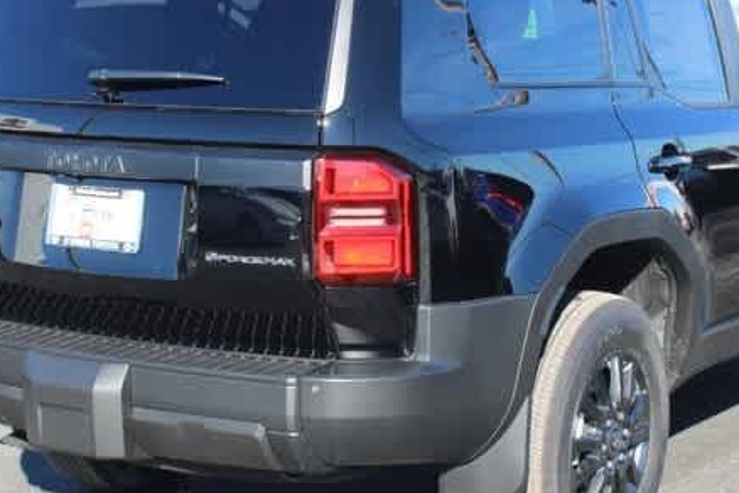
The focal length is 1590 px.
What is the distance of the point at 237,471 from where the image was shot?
4.03 metres

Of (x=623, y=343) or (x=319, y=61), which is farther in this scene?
(x=623, y=343)

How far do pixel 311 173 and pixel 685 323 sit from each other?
1.74 m

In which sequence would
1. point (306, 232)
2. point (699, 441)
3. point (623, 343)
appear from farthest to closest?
1. point (699, 441)
2. point (623, 343)
3. point (306, 232)

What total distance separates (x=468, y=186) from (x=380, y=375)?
0.52 metres

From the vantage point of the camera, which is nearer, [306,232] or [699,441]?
[306,232]

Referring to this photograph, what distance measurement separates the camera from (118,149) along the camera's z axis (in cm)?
405

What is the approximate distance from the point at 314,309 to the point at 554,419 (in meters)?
0.82

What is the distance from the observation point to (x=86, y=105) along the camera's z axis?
4201 mm

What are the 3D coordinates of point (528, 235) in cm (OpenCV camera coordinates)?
(41, -3, 412)

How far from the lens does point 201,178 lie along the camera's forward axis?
3.90m

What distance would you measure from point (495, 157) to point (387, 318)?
53 centimetres

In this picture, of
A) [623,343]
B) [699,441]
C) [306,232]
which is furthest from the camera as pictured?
[699,441]

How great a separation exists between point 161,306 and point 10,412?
1.82 ft

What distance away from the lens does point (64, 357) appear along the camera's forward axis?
409 cm

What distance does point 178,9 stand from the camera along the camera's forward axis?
4149 mm

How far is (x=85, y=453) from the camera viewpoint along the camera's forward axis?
406 centimetres

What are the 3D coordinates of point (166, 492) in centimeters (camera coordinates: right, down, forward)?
(-69, 83, 540)

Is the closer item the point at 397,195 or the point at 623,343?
the point at 397,195

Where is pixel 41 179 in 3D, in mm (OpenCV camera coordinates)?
(-874, -178, 4245)

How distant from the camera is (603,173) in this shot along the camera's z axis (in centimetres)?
445

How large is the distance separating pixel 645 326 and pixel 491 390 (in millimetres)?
814

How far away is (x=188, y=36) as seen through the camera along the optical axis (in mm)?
4107
